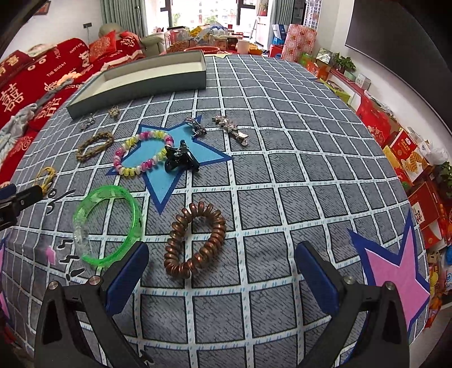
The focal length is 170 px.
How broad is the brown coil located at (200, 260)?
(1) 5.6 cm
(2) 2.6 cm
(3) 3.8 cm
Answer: (3)
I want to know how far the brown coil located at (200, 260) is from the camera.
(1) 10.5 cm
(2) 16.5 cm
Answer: (1)
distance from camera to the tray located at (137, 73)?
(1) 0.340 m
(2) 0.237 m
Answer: (1)
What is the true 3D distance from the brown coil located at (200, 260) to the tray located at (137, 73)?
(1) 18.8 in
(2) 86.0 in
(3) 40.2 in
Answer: (1)
